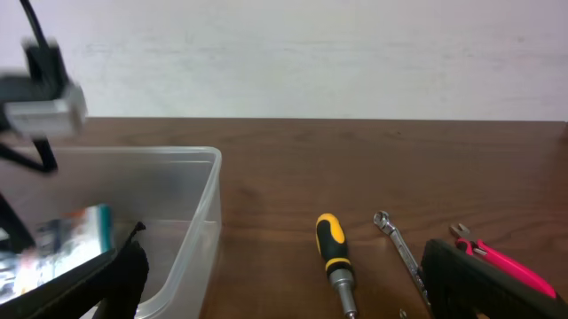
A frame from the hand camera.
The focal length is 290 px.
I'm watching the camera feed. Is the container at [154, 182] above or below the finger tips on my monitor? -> above
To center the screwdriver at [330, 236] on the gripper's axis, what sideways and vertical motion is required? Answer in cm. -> right 4.8 centimeters and down 12.0 centimeters
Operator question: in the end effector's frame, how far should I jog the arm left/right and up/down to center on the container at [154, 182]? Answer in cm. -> left 13.9 centimeters and down 8.3 centimeters
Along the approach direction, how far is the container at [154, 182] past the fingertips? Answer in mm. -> 200 millimeters
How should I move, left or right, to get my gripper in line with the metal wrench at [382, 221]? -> right
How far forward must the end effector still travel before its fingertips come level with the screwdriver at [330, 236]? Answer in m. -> 0.159 meters
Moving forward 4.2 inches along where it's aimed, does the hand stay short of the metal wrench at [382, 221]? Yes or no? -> yes
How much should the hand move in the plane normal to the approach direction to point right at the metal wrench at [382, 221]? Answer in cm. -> right 11.7 centimeters and down 13.7 centimeters
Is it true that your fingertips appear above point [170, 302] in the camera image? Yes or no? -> yes
